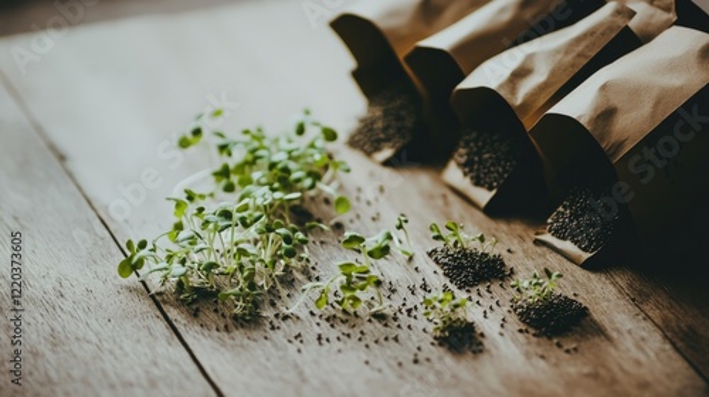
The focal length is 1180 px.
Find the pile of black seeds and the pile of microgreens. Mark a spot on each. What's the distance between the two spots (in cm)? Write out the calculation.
Pile of black seeds: pixel (468, 265), depth: about 58.9 cm
Pile of microgreens: pixel (243, 219), depth: about 58.8 cm
Gap in the image plane: about 11.5 cm
Depth gap = 58.9 - 58.8 = 0.1 cm
Total distance = sqrt(gap in the image plane^2 + depth gap^2) = sqrt(11.5^2 + 0.1^2) = 11.5 cm
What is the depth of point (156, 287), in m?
0.580
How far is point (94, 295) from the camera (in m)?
0.573
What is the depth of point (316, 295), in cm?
57.8
